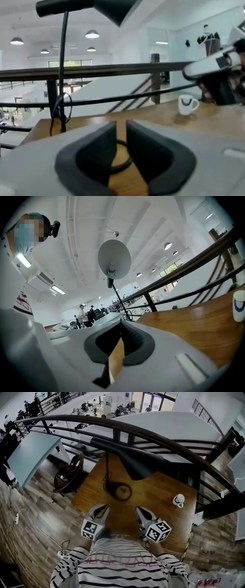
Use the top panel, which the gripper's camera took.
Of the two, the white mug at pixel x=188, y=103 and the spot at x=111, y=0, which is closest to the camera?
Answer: The spot at x=111, y=0
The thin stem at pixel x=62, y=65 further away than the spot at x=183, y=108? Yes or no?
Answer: No
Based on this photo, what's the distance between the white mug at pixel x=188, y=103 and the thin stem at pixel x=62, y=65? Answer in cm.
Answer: Around 60.9 cm
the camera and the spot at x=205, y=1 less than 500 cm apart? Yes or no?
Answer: Yes
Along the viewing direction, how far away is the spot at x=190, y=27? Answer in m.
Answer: Around 3.027 m
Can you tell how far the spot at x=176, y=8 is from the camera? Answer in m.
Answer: Around 3.108 m
